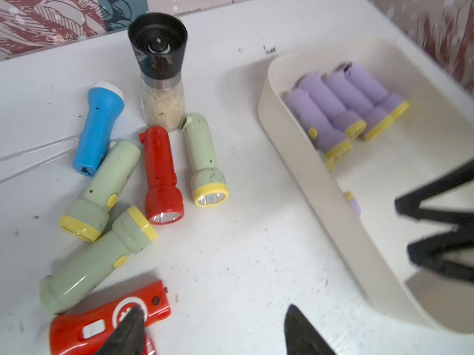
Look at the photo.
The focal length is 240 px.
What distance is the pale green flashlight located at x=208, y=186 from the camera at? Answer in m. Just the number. 0.280
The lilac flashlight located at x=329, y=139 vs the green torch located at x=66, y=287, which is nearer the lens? green torch
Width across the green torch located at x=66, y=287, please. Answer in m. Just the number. 0.035
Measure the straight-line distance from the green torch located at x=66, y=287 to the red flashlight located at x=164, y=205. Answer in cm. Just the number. 12.0
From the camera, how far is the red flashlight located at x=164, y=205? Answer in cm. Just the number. 26.6
